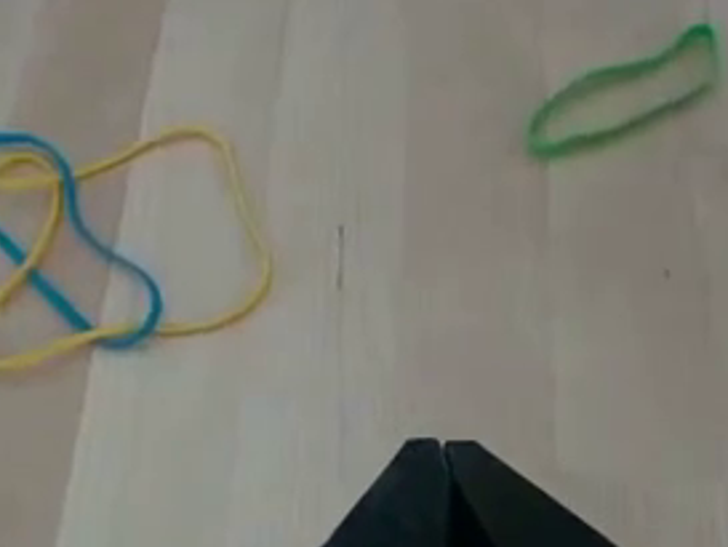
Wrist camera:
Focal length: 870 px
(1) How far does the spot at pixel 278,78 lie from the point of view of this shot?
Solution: Around 311 millimetres
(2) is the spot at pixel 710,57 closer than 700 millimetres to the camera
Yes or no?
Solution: Yes
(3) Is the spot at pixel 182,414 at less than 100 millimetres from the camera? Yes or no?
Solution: No
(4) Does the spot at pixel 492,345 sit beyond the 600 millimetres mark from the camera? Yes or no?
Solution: No
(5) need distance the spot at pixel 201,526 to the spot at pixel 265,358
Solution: Around 53 millimetres
